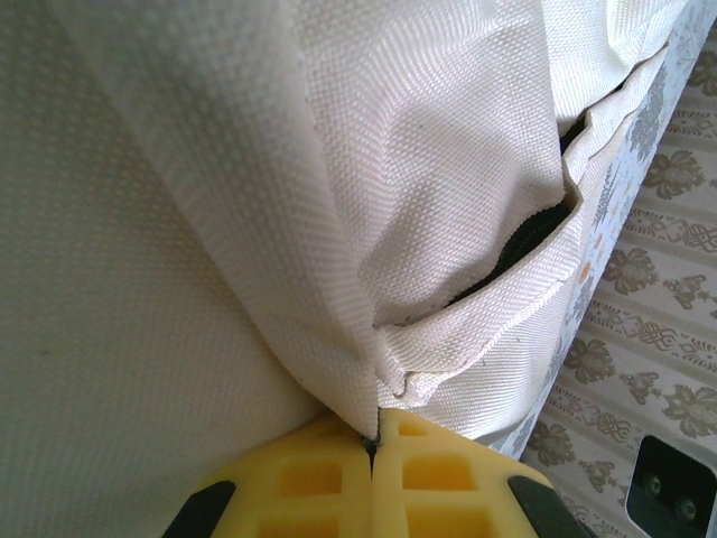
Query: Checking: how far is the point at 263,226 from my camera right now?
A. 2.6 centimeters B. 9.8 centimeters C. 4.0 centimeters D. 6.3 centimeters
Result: D. 6.3 centimeters
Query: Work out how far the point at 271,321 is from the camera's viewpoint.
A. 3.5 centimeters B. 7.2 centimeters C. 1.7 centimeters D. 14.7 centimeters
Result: B. 7.2 centimeters
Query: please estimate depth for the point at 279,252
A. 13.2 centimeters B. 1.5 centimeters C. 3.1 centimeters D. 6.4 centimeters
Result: D. 6.4 centimeters
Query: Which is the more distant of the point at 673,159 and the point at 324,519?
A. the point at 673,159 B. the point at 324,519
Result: A. the point at 673,159
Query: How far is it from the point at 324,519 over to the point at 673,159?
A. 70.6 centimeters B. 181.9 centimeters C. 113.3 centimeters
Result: A. 70.6 centimeters
